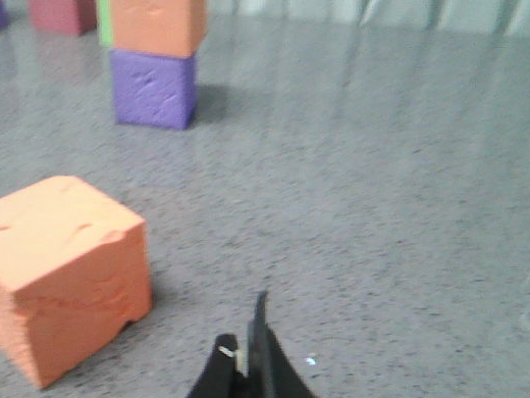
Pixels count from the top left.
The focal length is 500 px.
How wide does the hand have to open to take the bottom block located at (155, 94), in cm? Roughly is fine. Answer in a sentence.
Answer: To fit around the bottom block located at (155, 94), the fingers should spread 7 cm.
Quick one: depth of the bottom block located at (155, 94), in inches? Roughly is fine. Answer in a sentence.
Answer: The bottom block located at (155, 94) lies at roughly 16 in from the camera.
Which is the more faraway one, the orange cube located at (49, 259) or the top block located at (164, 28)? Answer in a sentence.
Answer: Comparing the top block located at (164, 28) and the orange cube located at (49, 259), the more distant object is the top block.
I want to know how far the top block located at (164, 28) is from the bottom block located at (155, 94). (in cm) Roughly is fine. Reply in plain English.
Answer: Straight-line distance, the top block located at (164, 28) to the bottom block located at (155, 94): 5 cm.
